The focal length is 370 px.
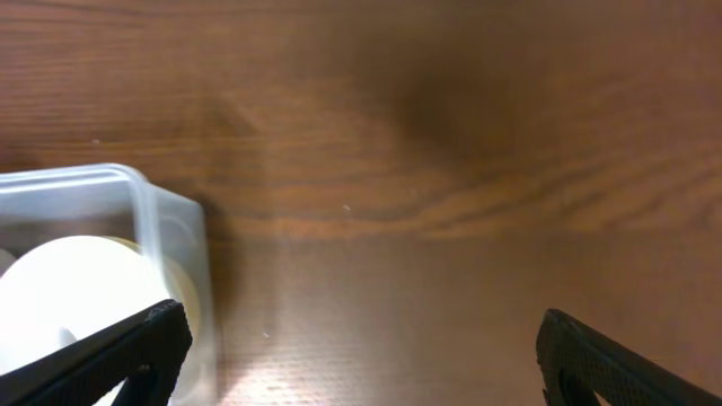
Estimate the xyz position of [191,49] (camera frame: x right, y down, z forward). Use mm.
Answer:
(-140, -129, 307)

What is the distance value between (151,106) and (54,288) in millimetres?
155

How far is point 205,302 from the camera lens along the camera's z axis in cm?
28.0

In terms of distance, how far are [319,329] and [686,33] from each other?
1.244 feet

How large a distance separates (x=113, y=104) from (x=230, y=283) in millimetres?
181

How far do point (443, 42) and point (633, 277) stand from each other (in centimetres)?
23.8

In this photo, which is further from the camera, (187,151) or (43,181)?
(187,151)

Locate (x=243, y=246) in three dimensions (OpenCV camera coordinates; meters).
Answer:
(-0.091, 0.036, 0.290)

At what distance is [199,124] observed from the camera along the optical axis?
30.0 centimetres

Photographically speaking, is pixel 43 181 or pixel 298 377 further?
pixel 298 377

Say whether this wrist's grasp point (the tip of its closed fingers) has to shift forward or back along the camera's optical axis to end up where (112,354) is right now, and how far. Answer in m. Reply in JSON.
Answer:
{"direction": "back", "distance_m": 0.026}

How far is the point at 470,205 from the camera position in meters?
0.288

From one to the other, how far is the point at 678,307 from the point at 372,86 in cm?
29.1

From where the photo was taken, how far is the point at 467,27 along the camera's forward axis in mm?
302

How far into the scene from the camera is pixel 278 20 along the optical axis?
12.08 inches

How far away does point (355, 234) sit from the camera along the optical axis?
288 mm

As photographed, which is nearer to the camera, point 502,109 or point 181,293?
point 181,293

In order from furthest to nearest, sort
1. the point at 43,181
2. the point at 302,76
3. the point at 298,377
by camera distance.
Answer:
the point at 302,76 > the point at 298,377 > the point at 43,181

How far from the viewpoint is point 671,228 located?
0.923ft

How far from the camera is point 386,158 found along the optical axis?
11.55 inches

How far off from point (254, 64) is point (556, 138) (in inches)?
9.97

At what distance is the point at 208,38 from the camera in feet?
1.008

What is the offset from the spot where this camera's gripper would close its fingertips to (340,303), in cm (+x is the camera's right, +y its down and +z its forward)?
(-1.3, 4.4, 18.9)

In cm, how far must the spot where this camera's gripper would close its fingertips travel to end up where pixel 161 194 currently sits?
17.5

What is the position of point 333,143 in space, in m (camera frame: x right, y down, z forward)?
(-0.020, -0.047, 0.296)

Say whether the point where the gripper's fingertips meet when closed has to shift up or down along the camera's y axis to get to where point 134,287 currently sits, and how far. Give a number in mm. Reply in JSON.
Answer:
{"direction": "down", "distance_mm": 20}

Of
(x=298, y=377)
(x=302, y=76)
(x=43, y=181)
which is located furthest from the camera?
(x=302, y=76)
